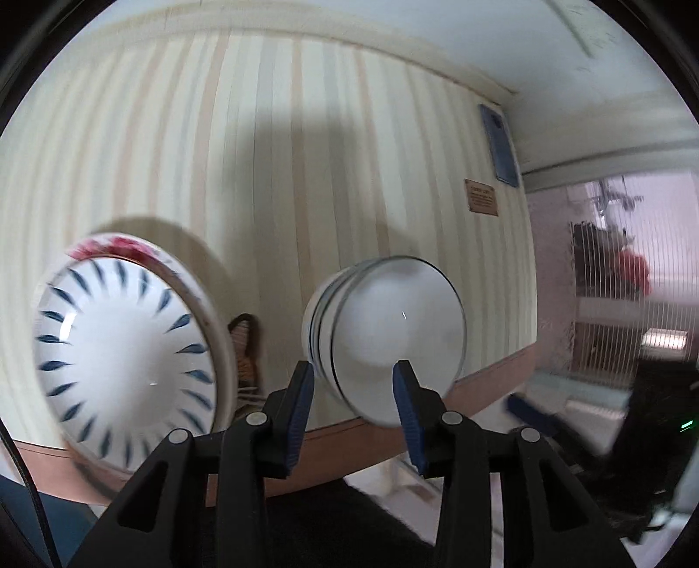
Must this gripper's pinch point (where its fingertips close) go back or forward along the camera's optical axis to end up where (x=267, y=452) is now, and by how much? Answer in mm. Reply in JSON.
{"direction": "back", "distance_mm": 67}

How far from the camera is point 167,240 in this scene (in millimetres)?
182

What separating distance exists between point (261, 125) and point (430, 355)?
25.2cm

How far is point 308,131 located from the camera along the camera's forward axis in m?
0.23

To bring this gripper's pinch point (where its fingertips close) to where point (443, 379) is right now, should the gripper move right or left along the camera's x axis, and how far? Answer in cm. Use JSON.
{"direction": "right", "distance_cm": 6.9}

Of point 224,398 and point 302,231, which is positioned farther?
point 302,231

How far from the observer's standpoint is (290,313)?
0.755 ft

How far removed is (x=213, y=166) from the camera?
19.4 centimetres

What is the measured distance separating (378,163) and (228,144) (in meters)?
0.16

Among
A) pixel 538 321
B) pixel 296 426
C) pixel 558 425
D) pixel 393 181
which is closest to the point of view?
pixel 296 426

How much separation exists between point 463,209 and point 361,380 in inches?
10.64

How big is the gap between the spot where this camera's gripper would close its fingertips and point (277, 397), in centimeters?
4.9

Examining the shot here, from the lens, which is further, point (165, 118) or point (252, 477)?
point (165, 118)

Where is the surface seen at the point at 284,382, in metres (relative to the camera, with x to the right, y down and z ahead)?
(-0.060, 0.077, 0.228)

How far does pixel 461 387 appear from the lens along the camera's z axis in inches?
12.81

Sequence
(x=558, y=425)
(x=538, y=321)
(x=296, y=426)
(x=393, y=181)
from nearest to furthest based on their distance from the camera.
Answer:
(x=296, y=426)
(x=558, y=425)
(x=393, y=181)
(x=538, y=321)

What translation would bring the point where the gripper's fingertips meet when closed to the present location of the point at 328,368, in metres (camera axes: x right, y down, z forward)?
(-0.012, 0.006, 0.016)

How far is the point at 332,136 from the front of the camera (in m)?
0.24

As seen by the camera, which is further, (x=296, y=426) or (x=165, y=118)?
(x=165, y=118)

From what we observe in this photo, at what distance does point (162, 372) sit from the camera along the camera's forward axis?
16.7 cm

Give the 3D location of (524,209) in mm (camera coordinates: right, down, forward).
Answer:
(312, -156, 389)

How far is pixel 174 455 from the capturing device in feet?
0.17

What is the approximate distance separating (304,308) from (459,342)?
0.13 metres

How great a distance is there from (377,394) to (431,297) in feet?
0.24

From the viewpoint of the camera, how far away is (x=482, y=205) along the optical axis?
0.34 m

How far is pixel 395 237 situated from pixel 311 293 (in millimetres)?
107

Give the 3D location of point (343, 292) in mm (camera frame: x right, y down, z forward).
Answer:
(-4, -2, 147)
